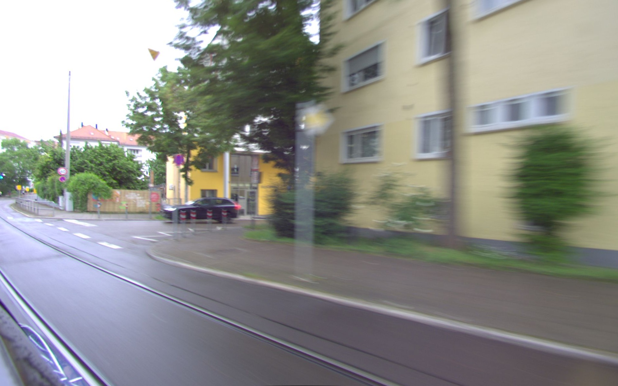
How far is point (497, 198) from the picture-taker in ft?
26.2

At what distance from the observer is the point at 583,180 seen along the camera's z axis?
542 centimetres

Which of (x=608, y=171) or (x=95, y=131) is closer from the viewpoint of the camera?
(x=608, y=171)

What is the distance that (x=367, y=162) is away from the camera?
12217 mm

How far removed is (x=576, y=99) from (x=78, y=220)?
78.9 ft

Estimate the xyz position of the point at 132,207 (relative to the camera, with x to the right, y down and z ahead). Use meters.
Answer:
(-12.99, 1.19, 24.23)

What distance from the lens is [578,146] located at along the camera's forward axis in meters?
5.63

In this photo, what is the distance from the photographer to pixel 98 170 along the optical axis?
88.2 ft

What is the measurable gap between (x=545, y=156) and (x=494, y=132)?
239cm

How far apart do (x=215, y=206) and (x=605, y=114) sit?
18.4 metres

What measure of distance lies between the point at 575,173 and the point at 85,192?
26410 millimetres

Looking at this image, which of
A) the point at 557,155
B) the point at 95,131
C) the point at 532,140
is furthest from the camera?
the point at 95,131

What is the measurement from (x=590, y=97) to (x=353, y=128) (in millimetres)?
7426

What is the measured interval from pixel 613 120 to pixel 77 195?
28.8 m

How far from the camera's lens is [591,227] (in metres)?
6.41

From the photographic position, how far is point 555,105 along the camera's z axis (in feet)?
23.1

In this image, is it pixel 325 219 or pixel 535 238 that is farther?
pixel 325 219

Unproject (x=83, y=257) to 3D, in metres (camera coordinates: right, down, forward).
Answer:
(-5.72, 1.65, 8.32)

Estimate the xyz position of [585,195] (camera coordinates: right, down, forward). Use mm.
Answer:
(4692, 60, 5349)

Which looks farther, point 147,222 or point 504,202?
point 147,222

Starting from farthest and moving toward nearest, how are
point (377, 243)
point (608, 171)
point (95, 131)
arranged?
1. point (95, 131)
2. point (377, 243)
3. point (608, 171)

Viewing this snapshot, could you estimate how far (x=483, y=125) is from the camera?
27.6 ft

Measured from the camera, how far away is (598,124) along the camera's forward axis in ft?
20.8
